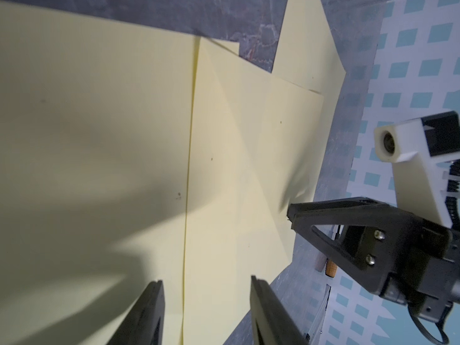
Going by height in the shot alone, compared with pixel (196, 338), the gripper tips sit higher.
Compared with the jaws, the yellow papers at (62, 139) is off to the left.
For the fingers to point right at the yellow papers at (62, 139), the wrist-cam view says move up.
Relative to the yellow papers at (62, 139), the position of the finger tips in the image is lower.
